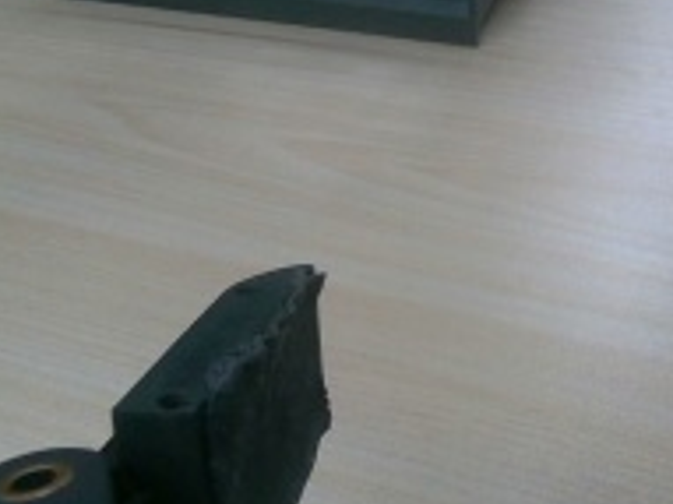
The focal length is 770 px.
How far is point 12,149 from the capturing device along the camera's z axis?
279 millimetres

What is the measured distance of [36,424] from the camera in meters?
0.18

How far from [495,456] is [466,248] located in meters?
0.07

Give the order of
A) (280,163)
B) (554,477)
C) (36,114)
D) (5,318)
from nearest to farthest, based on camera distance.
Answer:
(554,477)
(5,318)
(280,163)
(36,114)

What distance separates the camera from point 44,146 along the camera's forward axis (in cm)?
27.8

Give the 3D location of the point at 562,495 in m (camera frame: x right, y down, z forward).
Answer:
(0.043, 0.047, 0.143)

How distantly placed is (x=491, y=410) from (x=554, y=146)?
0.375 ft

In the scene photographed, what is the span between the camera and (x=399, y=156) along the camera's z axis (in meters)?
0.25

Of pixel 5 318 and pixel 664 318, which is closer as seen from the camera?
pixel 664 318

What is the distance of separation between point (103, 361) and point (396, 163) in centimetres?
10.5

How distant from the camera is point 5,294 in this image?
216 mm

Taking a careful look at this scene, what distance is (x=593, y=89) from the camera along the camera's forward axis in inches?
10.69

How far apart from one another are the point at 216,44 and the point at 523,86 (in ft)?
0.43

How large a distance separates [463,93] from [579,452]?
165mm

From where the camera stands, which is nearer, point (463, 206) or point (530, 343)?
point (530, 343)

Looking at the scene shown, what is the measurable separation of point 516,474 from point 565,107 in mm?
156

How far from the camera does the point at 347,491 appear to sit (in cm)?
15.1

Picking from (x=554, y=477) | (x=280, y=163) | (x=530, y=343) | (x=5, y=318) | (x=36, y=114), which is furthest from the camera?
(x=36, y=114)

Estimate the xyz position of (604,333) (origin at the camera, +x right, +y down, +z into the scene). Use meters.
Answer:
(0.064, 0.019, 0.175)

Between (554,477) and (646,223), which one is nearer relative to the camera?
(554,477)

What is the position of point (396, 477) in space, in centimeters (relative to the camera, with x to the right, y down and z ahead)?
(1.2, 4.5, 15.2)

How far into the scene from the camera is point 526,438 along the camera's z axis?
0.15m

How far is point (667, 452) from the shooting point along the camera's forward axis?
14.5 centimetres
